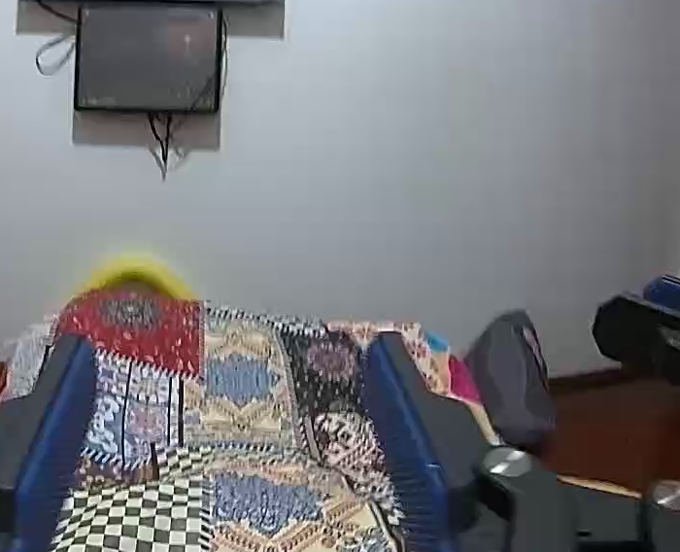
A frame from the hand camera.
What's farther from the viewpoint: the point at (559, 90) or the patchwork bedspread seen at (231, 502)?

The point at (559, 90).

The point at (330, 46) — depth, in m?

1.58 m.

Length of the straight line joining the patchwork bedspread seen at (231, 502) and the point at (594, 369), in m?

1.97 m.

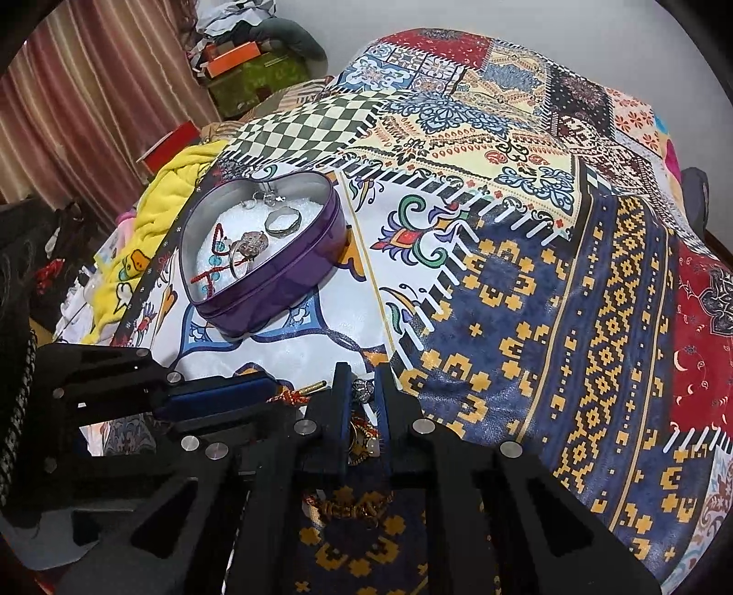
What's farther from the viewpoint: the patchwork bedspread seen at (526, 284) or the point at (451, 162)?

The point at (451, 162).

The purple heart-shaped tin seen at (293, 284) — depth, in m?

0.14 m.

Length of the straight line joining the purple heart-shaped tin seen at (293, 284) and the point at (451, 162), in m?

0.12 m.

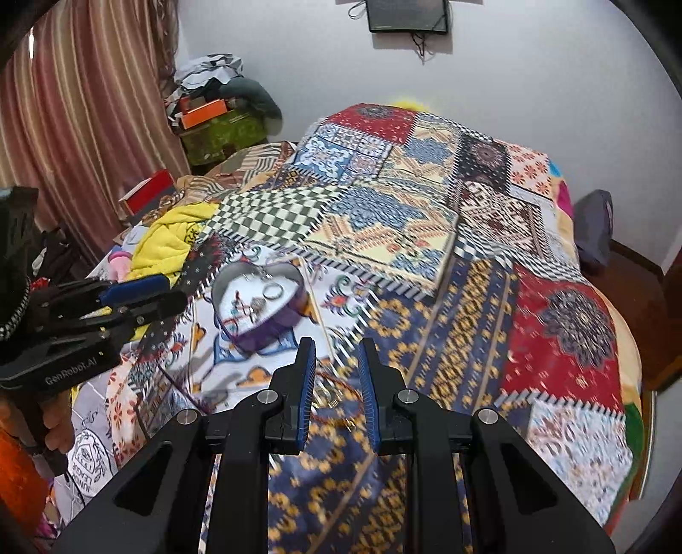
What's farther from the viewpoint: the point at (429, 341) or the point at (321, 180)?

The point at (321, 180).

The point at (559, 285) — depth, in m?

0.23 m.

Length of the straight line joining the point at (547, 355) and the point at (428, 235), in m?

0.20 m.

